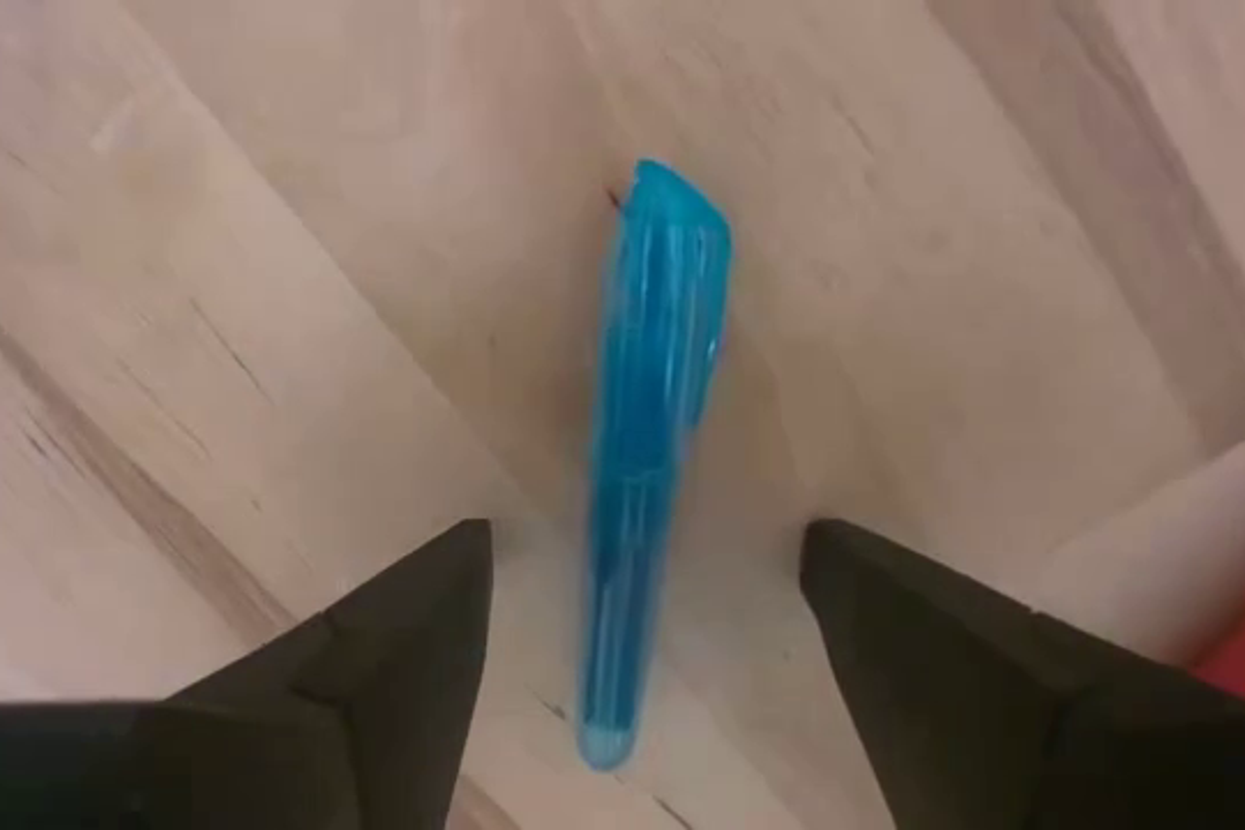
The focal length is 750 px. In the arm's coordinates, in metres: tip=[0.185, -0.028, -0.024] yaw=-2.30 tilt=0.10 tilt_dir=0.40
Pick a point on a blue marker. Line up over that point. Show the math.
Blue marker: pixel (646, 450)
Going straight down, the gripper lands at: (661, 547)
Gap right in the picture ≈ -0.003 m
Gap up in the picture ≈ 0.019 m
Picture right, in the arm's axes = (cos(yaw), sin(yaw)) = (cos(-2.30), sin(-2.30)) = (-0.666, -0.746)
Picture up, in the arm's axes = (-sin(yaw), cos(yaw)) = (0.746, -0.666)
Move = gap right × picture right + gap up × picture up = -0.003 × (-0.666, -0.746) + 0.019 × (0.746, -0.666) = (0.016, -0.010) m
New position = tip + move = (0.185, -0.028) + (0.016, -0.010) = (0.201, -0.038) m
Length of the move = √(0.016² + (-0.010)²) = 0.019 m
Lined up before the move (within 0.02 m)? 0.019 < 0.02, so yes
